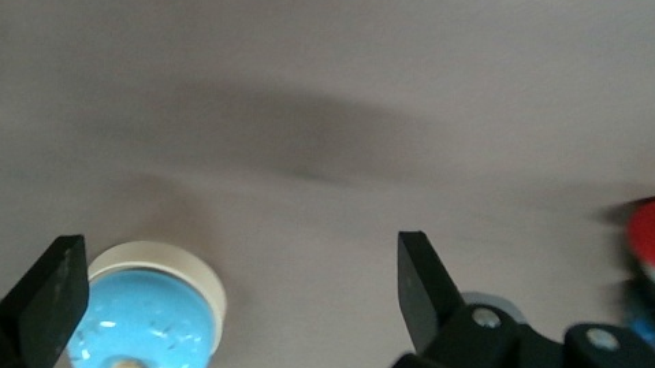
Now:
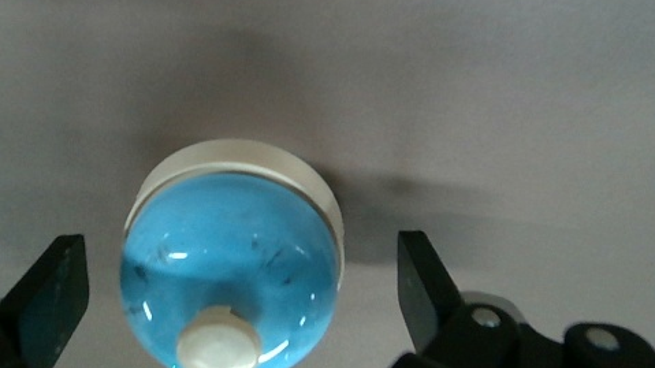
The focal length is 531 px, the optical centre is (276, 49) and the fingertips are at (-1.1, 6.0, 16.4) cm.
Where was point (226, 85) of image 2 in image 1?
[150, 209]
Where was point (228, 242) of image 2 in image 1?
[137, 319]
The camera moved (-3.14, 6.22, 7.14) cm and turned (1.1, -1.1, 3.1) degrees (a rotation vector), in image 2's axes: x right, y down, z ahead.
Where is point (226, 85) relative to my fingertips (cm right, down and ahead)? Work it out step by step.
In image 1: (150, 209)
Lens distortion: small
Without the rotation = (150, 209) rotated by (-1.1, 1.1, -3.1) degrees = (169, 226)
Parallax in y = 226 − 85 = 141 px
Pixels from centre = 226 − 49 = 177 px
Depth = (focal length × move down − pixels from centre × move ahead) ÷ parallax = (531 × 6.22 − 177 × 7.14) ÷ 141 = (3302.82 − 1263.78) ÷ 141 = 2039.04 ÷ 141 = 14.5 cm
Right of the camera = (x − centre x) × depth ÷ focal length = (226 − 276) × 14.5 ÷ 531 = -1.4 cm
Down from the camera = (y − centre y) × depth ÷ focal length = (85 − 49) × 14.5 ÷ 531 = 1.0 cm
From the fingertips = (right, down, depth) − fingertips = (-1.4, 1.0, 14.5) − (-1.1, 6.0, 16.4) = (-0.3, -5.0, -1.9) cm
Would the fingertips close on that exact spot? no
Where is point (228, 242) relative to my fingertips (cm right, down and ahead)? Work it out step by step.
In image 1: (137, 319)
Lens distortion: small
Without the rotation = (137, 319) rotated by (-1.1, 1.1, -3.1) degrees = (162, 338)
Parallax in y = 338 − 242 = 96 px
Pixels from centre = 338 − 49 = 289 px
Depth = (focal length × move down − pixels from centre × move ahead) ÷ parallax = (531 × 6.22 − 289 × 7.14) ÷ 96 = (3302.82 − 2063.46) ÷ 96 = 1239.36 ÷ 96 = 12.9 cm
Right of the camera = (x − centre x) × depth ÷ focal length = (228 − 276) × 12.9 ÷ 531 = -1.2 cm
Down from the camera = (y − centre y) × depth ÷ focal length = (242 − 49) × 12.9 ÷ 531 = 4.7 cm
From the fingertips = (right, down, depth) − fingertips = (-1.2, 4.7, 12.9) − (-1.1, 6.0, 16.4) = (-0.1, -1.3, -3.5) cm
Would the fingertips close on that exact spot? maybe
